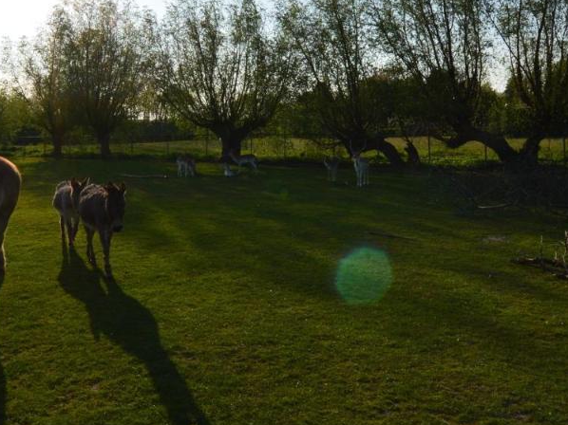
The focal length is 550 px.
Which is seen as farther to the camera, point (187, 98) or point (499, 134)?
point (187, 98)

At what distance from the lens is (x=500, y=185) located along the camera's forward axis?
18996 millimetres

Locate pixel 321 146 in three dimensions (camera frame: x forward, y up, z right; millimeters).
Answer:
(38153, 4695, 2481)

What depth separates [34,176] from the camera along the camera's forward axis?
95.2ft

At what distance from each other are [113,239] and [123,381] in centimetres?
750

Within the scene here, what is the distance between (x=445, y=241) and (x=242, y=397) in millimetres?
8673

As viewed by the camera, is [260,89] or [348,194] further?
[260,89]

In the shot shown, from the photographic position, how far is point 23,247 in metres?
11.4

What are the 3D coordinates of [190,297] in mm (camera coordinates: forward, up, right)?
(8285, -1224, -1417)

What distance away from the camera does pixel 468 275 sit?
9882 millimetres

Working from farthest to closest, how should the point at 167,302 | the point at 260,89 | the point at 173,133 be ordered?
the point at 173,133 → the point at 260,89 → the point at 167,302

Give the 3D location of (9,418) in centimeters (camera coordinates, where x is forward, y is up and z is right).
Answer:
(471, -173, -234)

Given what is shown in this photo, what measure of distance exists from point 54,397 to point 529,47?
3104 centimetres

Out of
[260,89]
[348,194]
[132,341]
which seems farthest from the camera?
[260,89]

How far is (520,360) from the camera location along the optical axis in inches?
252

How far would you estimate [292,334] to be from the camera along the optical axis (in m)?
6.91

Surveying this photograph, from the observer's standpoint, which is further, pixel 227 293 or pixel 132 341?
pixel 227 293

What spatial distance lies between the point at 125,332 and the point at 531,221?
41.5 ft

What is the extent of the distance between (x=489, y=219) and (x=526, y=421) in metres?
11.8

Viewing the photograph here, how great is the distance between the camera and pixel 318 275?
974 cm

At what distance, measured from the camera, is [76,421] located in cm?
472

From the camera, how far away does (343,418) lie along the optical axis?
16.3ft

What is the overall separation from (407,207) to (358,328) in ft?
39.7
